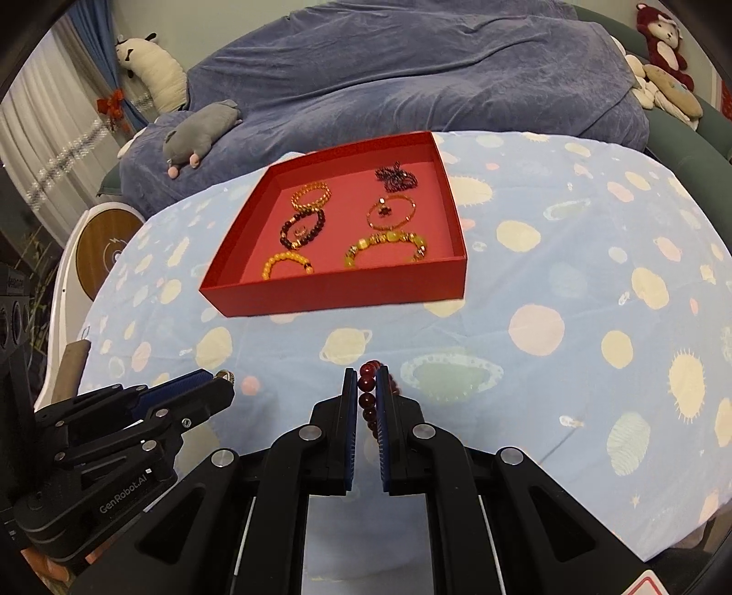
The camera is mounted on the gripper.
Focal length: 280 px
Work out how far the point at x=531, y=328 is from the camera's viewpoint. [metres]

about 0.194 m

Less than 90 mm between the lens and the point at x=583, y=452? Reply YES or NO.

NO

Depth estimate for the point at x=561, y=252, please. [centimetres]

about 22.2 cm

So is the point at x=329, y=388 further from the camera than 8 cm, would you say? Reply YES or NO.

YES

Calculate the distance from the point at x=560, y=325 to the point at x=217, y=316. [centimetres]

about 33.4 cm

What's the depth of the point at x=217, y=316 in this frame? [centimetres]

about 28.5 cm

